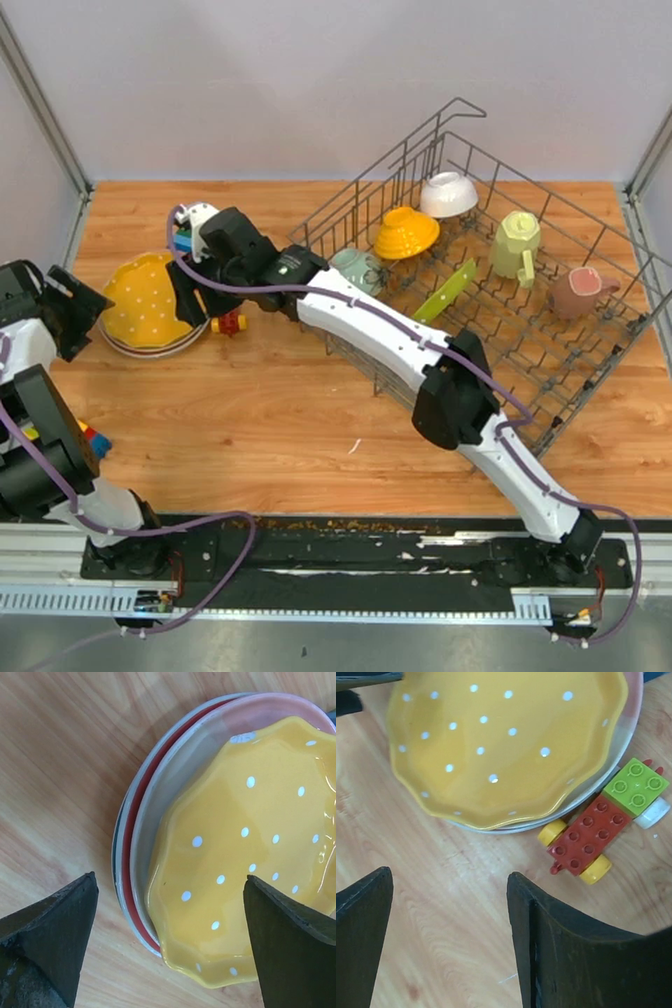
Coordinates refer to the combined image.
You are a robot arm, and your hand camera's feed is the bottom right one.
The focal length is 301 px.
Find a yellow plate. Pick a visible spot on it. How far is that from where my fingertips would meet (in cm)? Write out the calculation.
Where the fingertips would meet: pixel (448, 874), depth ≈ 14.9 cm
Yellow plate: pixel (502, 741), depth ≈ 24.8 cm
Ahead = object depth - fingertip depth = 24.8 - 14.9 = 9.9 cm
Right of the fingertips ≈ 4.1 cm
Down from the fingertips ≈ -9.8 cm
Total distance = √(ahead² + right² + down²) = √(9.9² + 4.1² + (-9.8)²) = 14.5 cm
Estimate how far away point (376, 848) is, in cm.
34.2
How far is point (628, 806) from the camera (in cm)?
22.0
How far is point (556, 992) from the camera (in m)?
0.069
